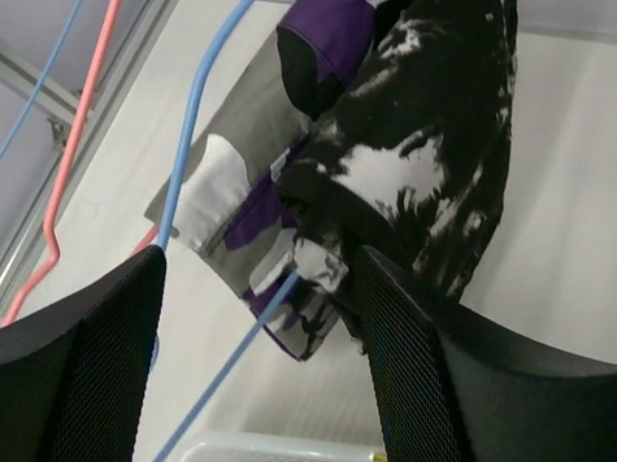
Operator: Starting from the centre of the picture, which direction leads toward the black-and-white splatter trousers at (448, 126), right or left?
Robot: Right.
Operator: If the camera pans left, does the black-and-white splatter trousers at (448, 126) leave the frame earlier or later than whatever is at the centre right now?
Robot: Earlier.
